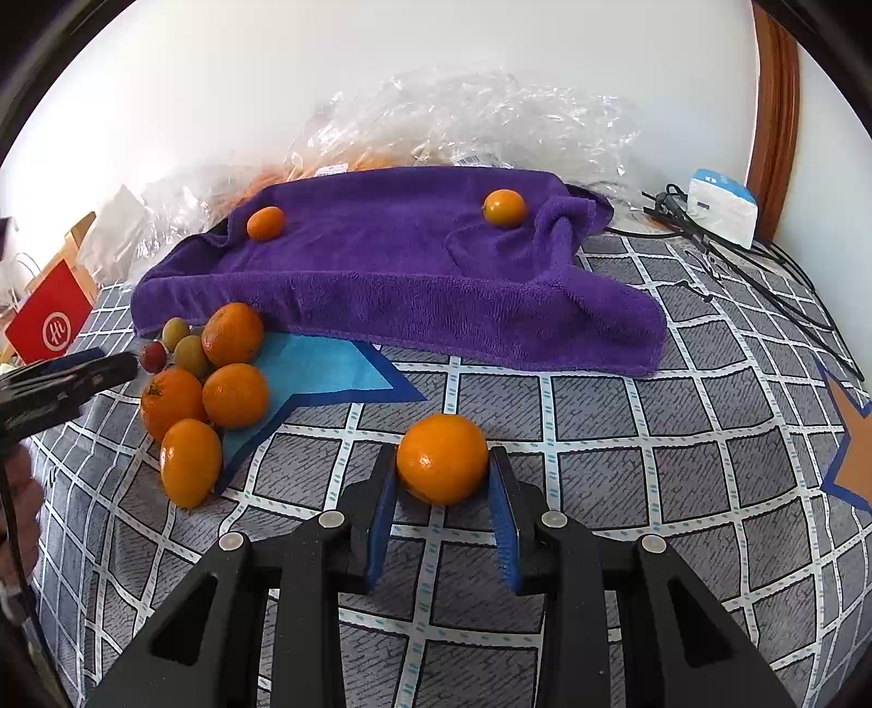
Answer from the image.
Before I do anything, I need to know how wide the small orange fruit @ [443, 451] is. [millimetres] 30 mm wide.
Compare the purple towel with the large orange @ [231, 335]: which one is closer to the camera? It's the large orange.
